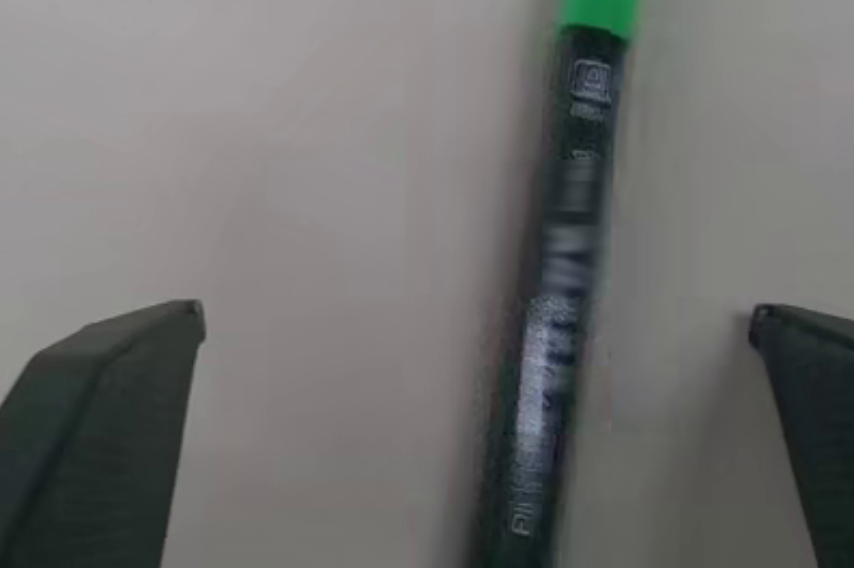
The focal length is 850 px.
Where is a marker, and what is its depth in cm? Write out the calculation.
Pixel: (558, 310)
Edges: (514, 302), (590, 314)
Apparent size = sqrt((590 - 514)^2 + (314 - 302)^2) = 77 px
True size ≈ 1.0 cm
Depth = focal length * true size / apparent size = 850 * 1.0 / 77 = 11.0 cm
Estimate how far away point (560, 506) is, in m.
0.106
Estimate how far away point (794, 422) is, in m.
0.092
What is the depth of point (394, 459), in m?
0.120
